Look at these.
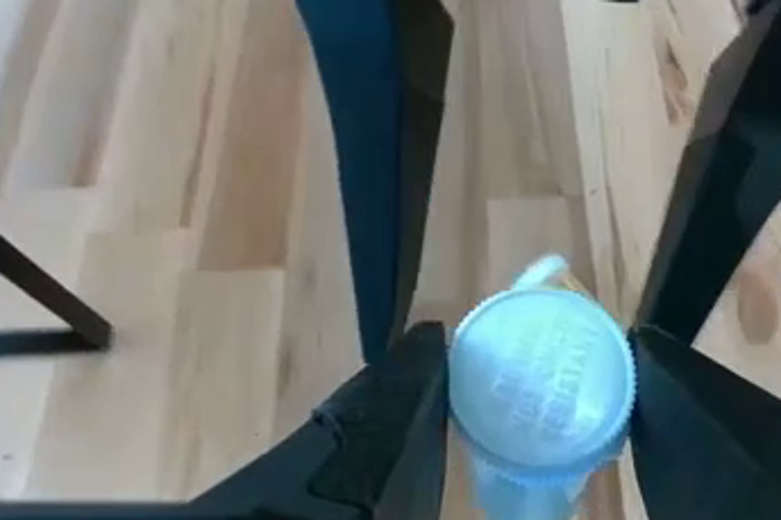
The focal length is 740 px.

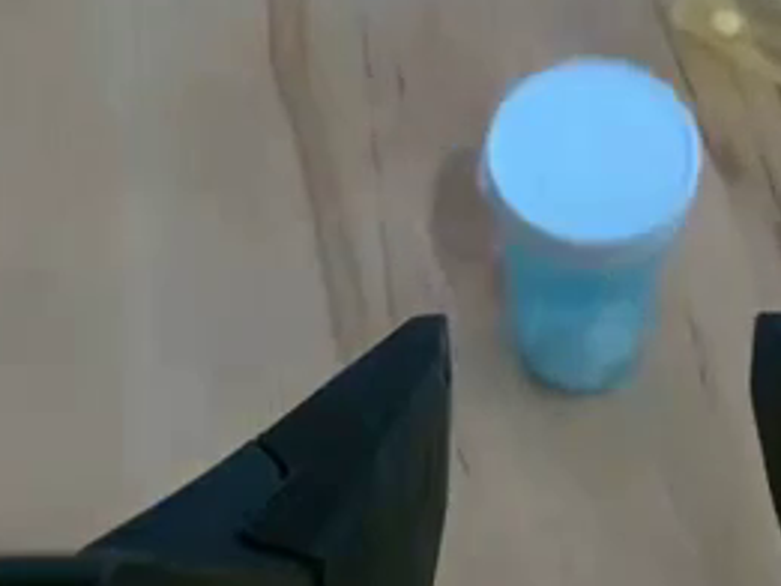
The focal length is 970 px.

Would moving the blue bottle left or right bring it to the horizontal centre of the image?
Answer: left
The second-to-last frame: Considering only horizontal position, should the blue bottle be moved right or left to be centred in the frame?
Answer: left
